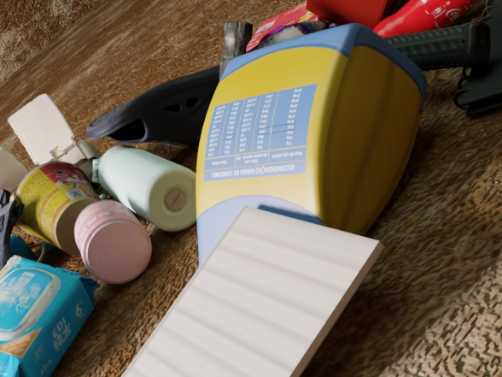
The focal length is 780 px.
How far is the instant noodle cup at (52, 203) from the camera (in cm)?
90.0
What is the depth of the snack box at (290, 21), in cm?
106.4
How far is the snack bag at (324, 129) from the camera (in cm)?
62.1
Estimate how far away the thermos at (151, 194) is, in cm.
85.1
